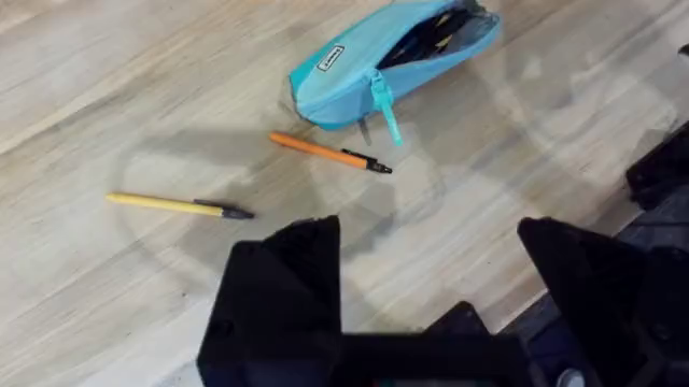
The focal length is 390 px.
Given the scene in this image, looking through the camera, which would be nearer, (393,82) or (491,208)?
(393,82)

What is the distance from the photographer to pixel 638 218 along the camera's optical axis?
0.57 metres

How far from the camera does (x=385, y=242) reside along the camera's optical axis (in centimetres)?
47.5

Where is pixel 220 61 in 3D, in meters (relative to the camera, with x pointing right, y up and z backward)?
(-0.129, 0.144, -0.416)

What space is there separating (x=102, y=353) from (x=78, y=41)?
1.033ft

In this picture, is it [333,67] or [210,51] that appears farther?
[210,51]

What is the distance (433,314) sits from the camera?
1.628ft

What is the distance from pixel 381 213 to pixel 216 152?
20.1 centimetres

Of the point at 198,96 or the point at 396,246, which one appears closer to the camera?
the point at 198,96

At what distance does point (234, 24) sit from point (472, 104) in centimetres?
29.5

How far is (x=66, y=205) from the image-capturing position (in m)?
0.39

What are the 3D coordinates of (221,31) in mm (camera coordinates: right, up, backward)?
(-127, 175, -414)

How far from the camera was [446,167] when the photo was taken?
1.601 ft

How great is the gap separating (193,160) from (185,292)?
142 millimetres

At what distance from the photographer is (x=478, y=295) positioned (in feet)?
1.68

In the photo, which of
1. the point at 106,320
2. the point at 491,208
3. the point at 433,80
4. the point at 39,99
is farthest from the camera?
the point at 491,208

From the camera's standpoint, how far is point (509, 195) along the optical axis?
1.682ft

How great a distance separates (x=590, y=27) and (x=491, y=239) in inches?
12.45

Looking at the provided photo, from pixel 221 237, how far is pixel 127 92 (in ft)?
0.57

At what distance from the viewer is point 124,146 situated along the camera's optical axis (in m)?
0.40

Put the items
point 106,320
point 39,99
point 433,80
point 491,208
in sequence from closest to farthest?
point 39,99 → point 106,320 → point 433,80 → point 491,208

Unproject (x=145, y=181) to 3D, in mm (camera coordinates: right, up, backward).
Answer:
(-202, 17, -405)

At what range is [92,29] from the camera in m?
0.39
